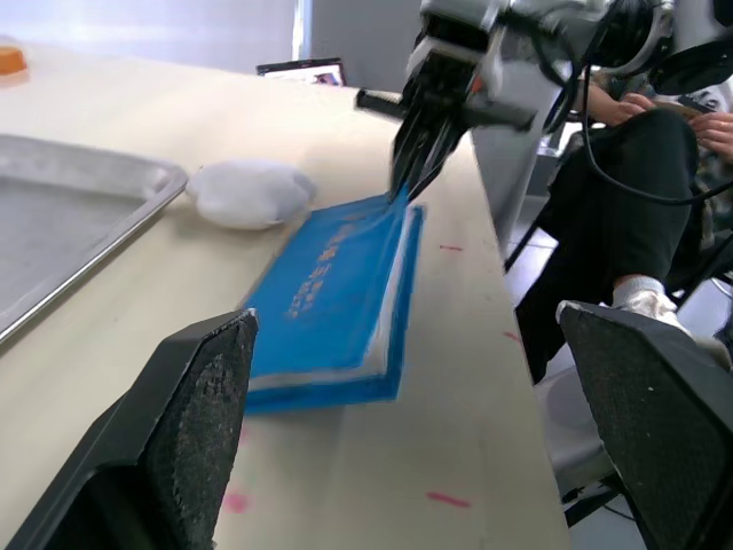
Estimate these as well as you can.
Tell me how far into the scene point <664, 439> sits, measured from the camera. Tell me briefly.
6.7 cm, roughly.
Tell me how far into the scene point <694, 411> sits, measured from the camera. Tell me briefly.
6.1 cm, roughly.
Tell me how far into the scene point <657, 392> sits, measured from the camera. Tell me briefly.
6.9 cm, roughly.
